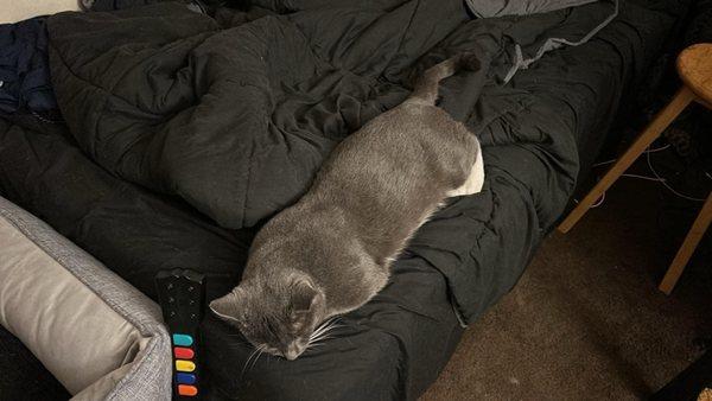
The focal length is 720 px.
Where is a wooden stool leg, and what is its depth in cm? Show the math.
Pixel: (630, 156)
Opposite edges: (560, 230), (690, 90)
Apparent span = √((690 - 560)² + (230 - 90)²) = 191 px
Real span ≈ 38.0 cm
Depth = focal length · real span / apparent span = 720 · 38.0 / 191 = 143.2 cm
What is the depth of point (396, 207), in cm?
109.3
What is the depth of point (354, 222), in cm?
106.4
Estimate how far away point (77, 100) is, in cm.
121.3
